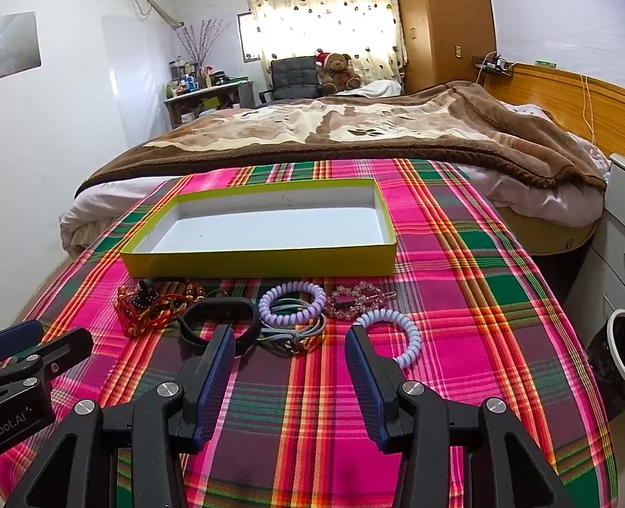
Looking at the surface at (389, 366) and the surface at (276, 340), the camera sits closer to the surface at (389, 366).
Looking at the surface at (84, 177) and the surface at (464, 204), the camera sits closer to the surface at (464, 204).
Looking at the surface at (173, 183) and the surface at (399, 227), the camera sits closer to the surface at (399, 227).
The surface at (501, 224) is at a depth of 302 mm.
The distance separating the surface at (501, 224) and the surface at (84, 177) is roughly 1935 mm.
